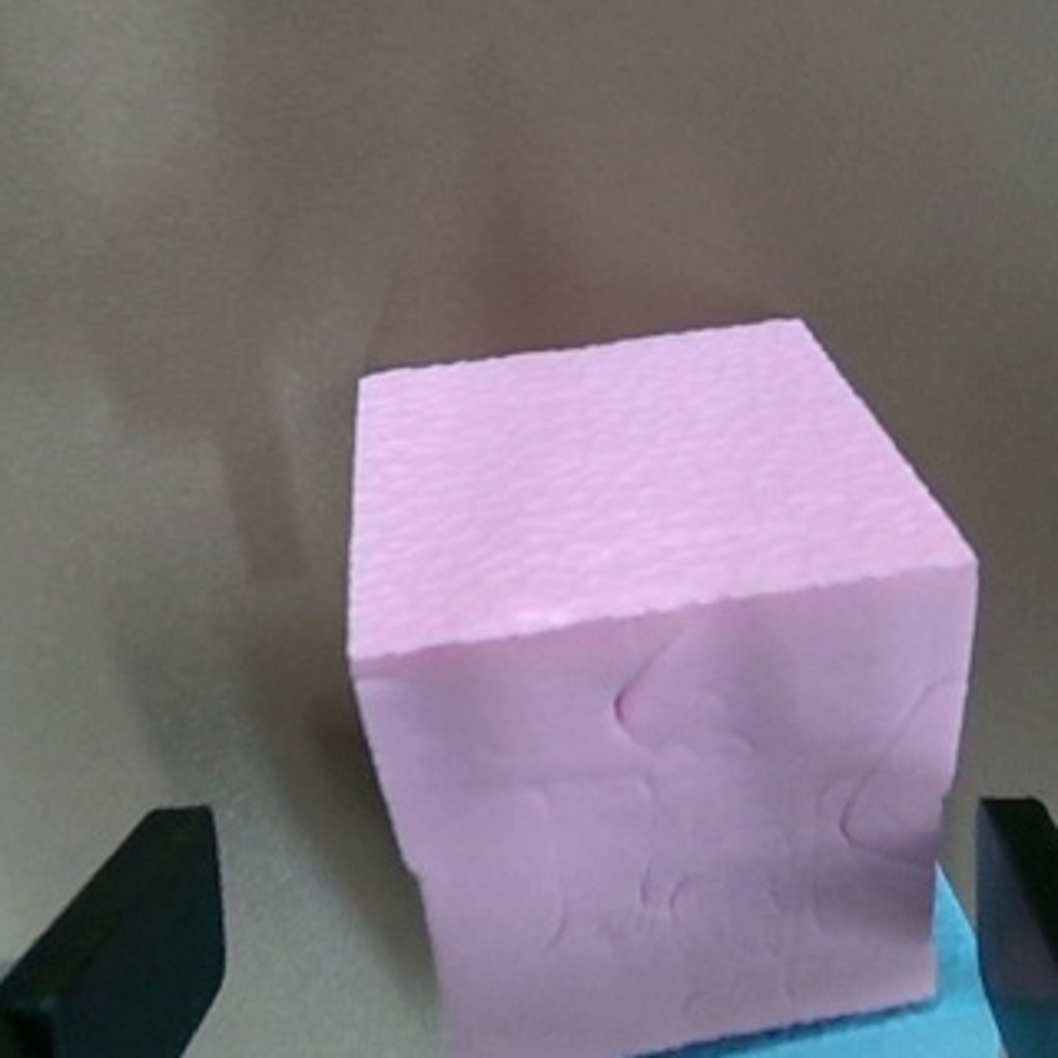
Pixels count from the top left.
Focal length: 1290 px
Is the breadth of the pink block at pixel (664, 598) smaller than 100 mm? yes
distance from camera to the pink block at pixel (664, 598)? approximately 11.8 cm
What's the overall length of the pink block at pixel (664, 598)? approximately 8.2 cm
